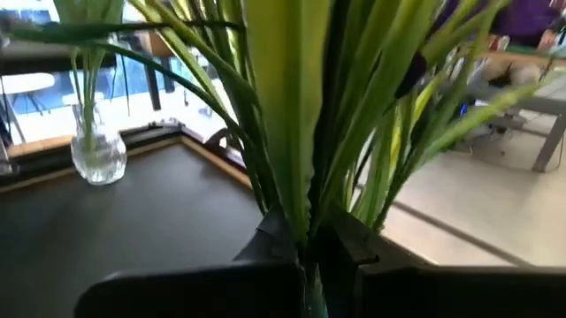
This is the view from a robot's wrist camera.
Query: Check whether the distance from the camera to the surface at (57, 210) is below 80 centimetres.
Result: Yes.
Query: distance from the surface at (378, 95) to the surface at (24, 185), in centimeters? Just the number.
Result: 57.8
Query: depth from camera for the surface at (24, 185)
[centimeters] Just the number.
Result: 44.7
Query: How far away from the viewer does the surface at (30, 207) sit, in centimeters? Just the number.
Result: 40.3
Query: In this picture, how far from the camera is the surface at (110, 129), in centimeters? Just the number.
Result: 45.2
Query: Am I right that the surface at (521, 177) is closer to the camera than the surface at (348, 237), or not?
Result: No.
